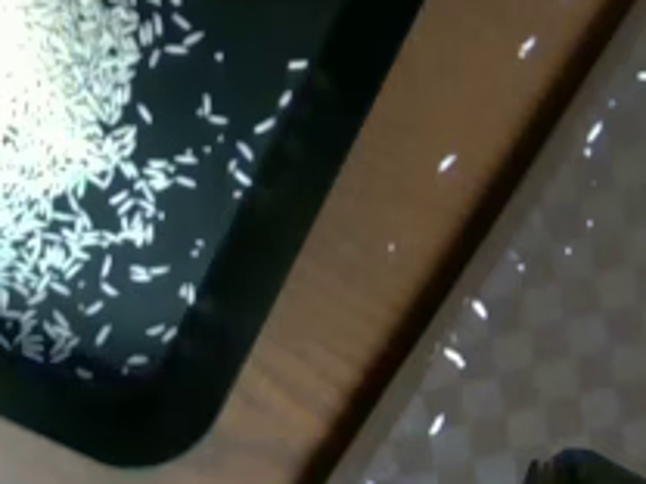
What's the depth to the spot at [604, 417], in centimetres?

35.6

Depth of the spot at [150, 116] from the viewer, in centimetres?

30.0

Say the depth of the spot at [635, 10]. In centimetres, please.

34.3

